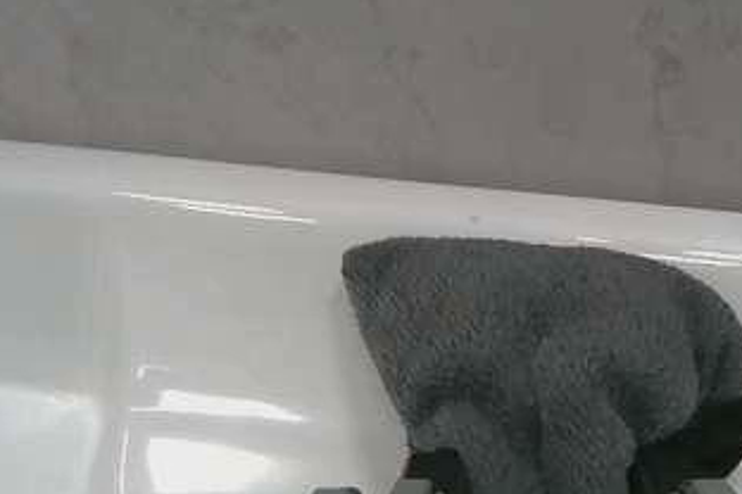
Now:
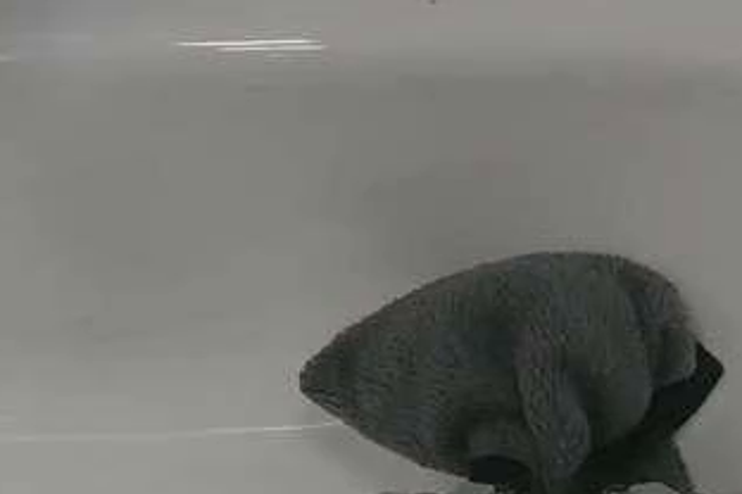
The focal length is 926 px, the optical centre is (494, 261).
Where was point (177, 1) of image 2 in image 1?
out of view
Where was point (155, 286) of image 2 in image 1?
out of view
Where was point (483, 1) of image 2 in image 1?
out of view
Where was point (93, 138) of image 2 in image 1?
out of view
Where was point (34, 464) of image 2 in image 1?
out of view
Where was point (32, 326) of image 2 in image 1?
out of view
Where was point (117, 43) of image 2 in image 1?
out of view
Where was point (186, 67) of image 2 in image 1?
out of view
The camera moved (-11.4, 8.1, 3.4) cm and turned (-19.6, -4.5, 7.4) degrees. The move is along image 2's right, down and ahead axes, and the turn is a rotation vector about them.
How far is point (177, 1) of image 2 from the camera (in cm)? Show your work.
In image 1: out of view, so can't triangulate
Estimated depth ≈ 20.5 cm
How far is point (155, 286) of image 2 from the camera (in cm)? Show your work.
In image 1: out of view, so can't triangulate
Estimated depth ≈ 21.9 cm
